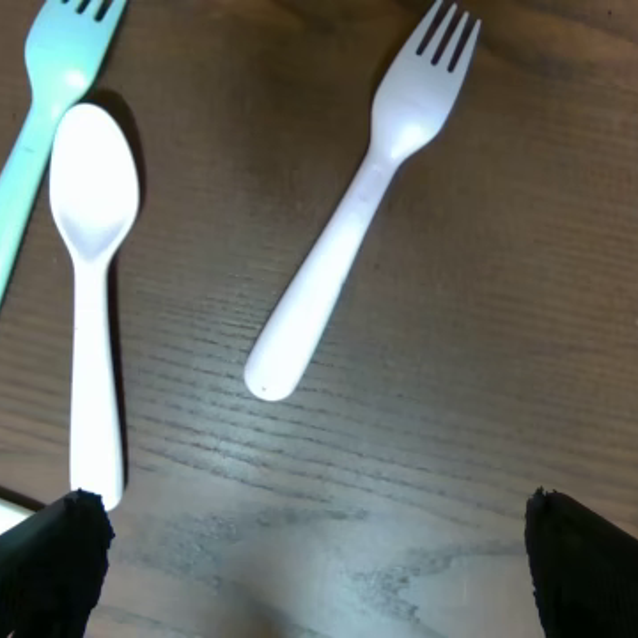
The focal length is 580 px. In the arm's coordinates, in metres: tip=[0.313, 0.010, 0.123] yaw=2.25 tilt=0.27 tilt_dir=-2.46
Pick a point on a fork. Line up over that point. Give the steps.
Fork: pixel (422, 80)
Spot straight below the gripper: (310, 343)
Gap right in the image ≈ 0.038 m
Gap up in the image ≈ 0.095 m
Image right, in the arm's axes = (cos(yaw), sin(yaw)) = (cos(2.25), sin(2.25)) = (-0.628, 0.778)
Image up, in the arm's axes = (-sin(yaw), cos(yaw)) = (-0.778, -0.628)
Move = gap right × image right + gap up × image up = 0.038 × (-0.628, 0.778) + 0.095 × (-0.778, -0.628) = (-0.098, -0.030) m
Goal = tip + move = (0.313, 0.010) + (-0.098, -0.030) = (0.215, -0.020) m
Distance to move = √((-0.098)² + (-0.030)²) = 0.102 m
Lined up before the move (within 0.02 m)? 0.102 ≥ 0.02, so no
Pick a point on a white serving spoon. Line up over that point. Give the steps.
White serving spoon: pixel (96, 195)
Spot straight below the gripper: (310, 343)
Gap right in the image ≈ -0.077 m
Gap up in the image ≈ 0.056 m
Image right, in the arm's axes = (cos(yaw), sin(yaw)) = (cos(2.25), sin(2.25)) = (-0.628, 0.778)
Image up, in the arm's axes = (-sin(yaw), cos(yaw)) = (-0.778, -0.628)
Move = gap right × image right + gap up × image up = -0.077 × (-0.628, 0.778) + 0.056 × (-0.778, -0.628) = (0.005, -0.095) m
Goal = tip + move = (0.313, 0.010) + (0.005, -0.095) = (0.318, -0.085) m
Distance to move = √(0.005² + (-0.095)²) = 0.095 m
Lined up before the move (within 0.02 m)? 0.095 ≥ 0.02, so no
